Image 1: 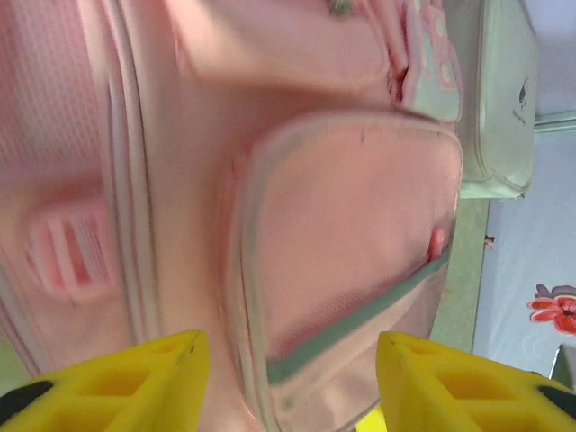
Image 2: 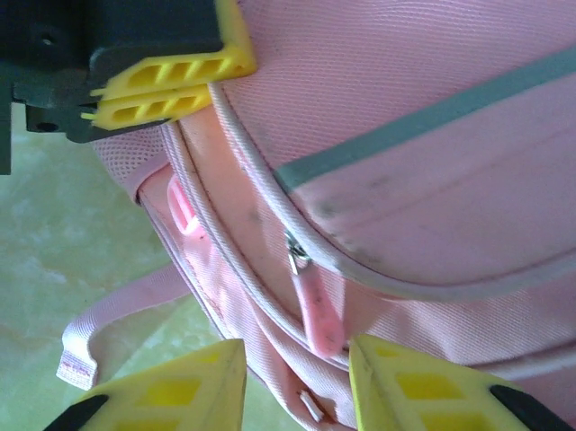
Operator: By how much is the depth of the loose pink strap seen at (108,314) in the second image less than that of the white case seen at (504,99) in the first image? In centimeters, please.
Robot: 18.7
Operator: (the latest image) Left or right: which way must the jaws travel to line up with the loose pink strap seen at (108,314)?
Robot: left
